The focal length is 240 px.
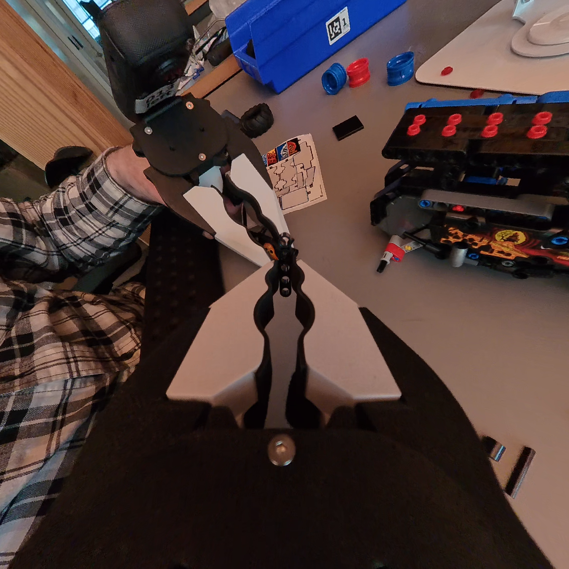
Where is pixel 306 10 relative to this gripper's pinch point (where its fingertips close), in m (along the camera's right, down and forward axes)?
(0.034, -0.411, 0.219)

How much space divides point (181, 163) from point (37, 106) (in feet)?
1.959

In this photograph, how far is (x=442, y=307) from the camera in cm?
16.0

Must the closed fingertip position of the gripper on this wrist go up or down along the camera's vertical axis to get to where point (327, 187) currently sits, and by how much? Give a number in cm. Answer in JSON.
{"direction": "up", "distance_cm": 9.4}

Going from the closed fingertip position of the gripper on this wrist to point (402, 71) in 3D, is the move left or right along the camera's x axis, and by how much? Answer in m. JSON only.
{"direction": "right", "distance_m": 0.145}

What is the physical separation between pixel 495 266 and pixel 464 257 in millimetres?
19

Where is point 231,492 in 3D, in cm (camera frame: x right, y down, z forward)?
(-1.0, 3.8, 4.3)

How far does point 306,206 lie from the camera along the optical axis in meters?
0.266

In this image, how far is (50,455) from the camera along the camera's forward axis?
0.594ft

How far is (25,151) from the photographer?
55.0 centimetres

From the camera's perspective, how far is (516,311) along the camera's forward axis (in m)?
0.143

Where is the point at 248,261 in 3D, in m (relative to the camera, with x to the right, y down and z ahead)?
(-0.039, -0.025, 0.262)

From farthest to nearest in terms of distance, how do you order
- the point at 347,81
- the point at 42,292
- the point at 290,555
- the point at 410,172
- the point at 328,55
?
the point at 328,55, the point at 347,81, the point at 42,292, the point at 410,172, the point at 290,555

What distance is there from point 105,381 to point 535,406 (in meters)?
0.319

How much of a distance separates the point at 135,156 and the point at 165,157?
8.7 cm

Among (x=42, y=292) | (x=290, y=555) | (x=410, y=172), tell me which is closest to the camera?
(x=290, y=555)

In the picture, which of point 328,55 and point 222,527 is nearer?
point 222,527

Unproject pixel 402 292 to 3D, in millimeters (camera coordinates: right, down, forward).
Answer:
(87, 6, 176)

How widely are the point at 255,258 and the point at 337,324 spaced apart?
145mm

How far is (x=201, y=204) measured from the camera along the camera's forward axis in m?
0.201

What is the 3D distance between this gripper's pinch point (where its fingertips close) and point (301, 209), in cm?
13.5

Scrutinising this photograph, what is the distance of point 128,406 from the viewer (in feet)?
0.199

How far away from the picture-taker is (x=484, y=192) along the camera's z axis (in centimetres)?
12.2

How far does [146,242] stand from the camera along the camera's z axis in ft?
2.334

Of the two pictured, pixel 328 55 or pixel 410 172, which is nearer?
pixel 410 172

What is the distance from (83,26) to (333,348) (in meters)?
6.792

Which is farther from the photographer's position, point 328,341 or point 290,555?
point 328,341
